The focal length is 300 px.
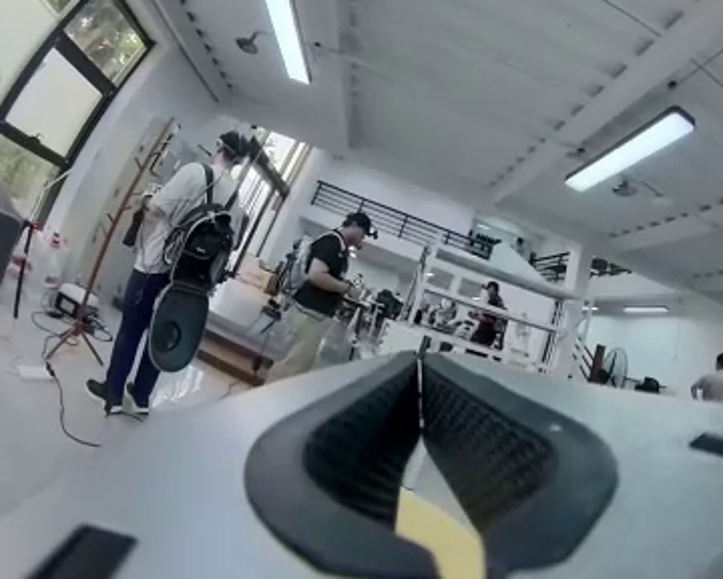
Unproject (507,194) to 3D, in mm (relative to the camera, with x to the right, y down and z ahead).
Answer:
(1622, -1021, 2999)

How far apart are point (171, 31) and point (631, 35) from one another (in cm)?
389.4

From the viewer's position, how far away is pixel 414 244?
560.5 centimetres

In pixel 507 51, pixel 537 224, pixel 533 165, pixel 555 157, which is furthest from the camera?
pixel 537 224

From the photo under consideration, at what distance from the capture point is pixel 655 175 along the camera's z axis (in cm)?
182.8

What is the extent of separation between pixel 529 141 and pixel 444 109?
0.850 meters

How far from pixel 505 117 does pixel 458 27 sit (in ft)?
3.141

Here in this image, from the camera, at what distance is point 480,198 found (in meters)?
3.454

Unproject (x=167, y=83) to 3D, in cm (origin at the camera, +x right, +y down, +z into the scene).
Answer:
(-218.0, -200.5, 253.5)

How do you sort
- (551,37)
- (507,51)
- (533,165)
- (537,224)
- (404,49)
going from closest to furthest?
(551,37) → (507,51) → (404,49) → (533,165) → (537,224)

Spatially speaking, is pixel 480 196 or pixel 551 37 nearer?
pixel 551 37

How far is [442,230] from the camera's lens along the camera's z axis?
550.9 cm

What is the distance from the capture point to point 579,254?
338.9 cm

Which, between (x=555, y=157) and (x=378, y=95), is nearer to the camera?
(x=555, y=157)

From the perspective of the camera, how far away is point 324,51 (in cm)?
204.5

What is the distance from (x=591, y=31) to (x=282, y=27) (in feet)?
6.474

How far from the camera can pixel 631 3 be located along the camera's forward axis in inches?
26.86

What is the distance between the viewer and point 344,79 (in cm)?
221.8

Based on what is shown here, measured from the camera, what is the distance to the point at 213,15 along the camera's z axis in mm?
1998

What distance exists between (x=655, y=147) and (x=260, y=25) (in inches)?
127.78

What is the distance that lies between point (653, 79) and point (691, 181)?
157.8 centimetres

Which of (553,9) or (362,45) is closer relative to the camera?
(553,9)

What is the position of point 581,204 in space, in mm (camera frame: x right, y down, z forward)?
(2581, -893, 2883)
